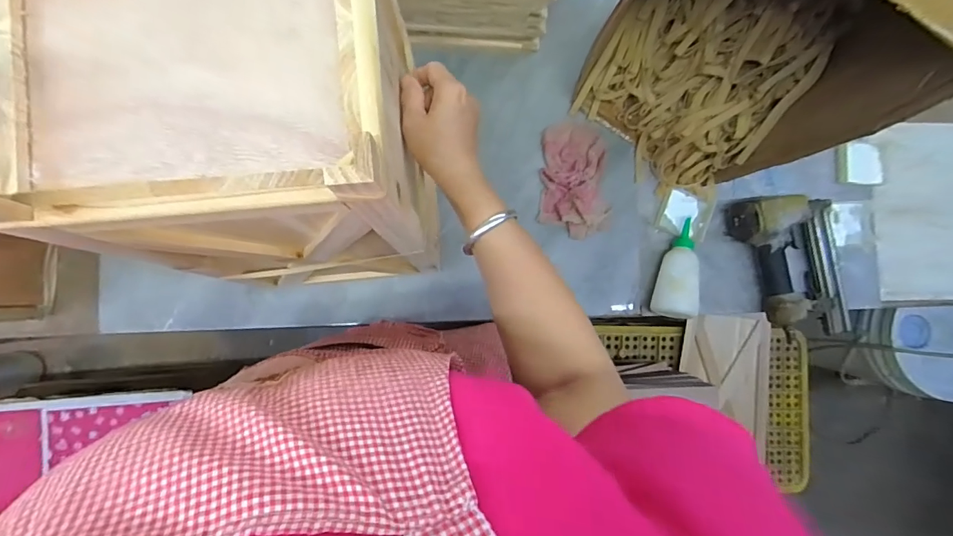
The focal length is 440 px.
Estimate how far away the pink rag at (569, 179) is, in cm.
68.0
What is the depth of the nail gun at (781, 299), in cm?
68.7
